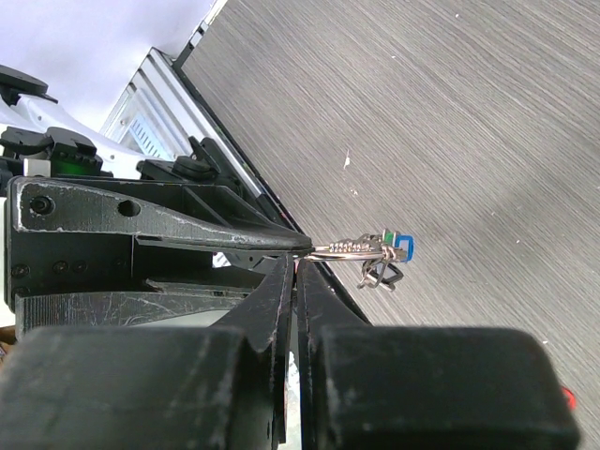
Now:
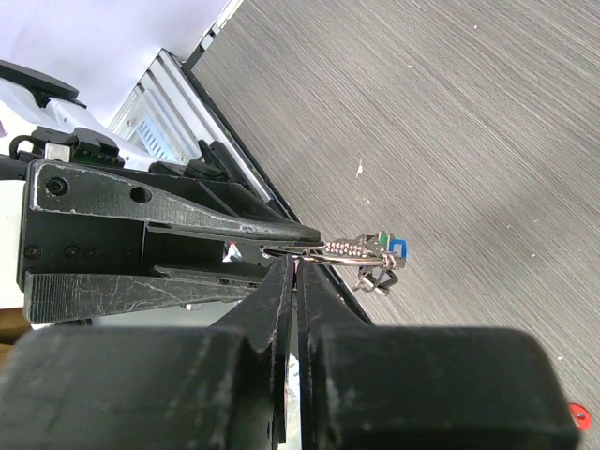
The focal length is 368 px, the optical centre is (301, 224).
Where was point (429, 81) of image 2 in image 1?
[413, 71]
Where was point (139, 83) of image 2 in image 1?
[131, 83]
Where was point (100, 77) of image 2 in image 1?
[92, 77]
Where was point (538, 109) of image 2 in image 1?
[520, 96]
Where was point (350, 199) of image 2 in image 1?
[338, 191]
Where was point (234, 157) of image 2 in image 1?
[225, 152]
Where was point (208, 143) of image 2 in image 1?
[199, 140]
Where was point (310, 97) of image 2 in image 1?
[297, 90]
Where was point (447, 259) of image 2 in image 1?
[434, 247]
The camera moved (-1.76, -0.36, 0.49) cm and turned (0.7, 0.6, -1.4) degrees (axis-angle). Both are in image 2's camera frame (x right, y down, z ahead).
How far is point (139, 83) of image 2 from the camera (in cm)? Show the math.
Same point in image 1: (131, 83)
Lens distortion: small
Without the rotation = (131, 83) rotated by (-0.7, -0.6, 1.4) degrees = (131, 83)
Disparity in x = 131 - 139 = -8 px, too small to triangulate
Depth by eye ~ 63.2 cm
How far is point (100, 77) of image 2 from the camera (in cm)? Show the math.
Same point in image 1: (92, 77)
Lens distortion: small
Without the rotation = (92, 77) rotated by (-0.7, -0.6, 1.4) degrees = (92, 76)
Disparity in x = 92 - 100 = -8 px, too small to triangulate
Depth by eye ~ 59.4 cm
